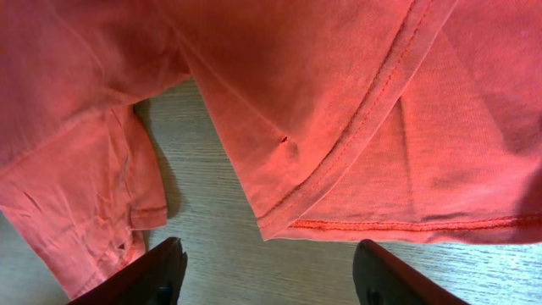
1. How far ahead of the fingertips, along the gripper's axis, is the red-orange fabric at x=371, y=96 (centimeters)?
~7.2 centimetres.
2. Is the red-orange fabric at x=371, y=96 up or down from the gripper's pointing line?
Up.
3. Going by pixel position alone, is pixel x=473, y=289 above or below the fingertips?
Below.
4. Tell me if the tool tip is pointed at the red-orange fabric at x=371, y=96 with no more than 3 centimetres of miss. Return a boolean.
False
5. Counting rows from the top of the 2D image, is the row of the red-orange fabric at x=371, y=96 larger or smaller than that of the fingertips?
Smaller.
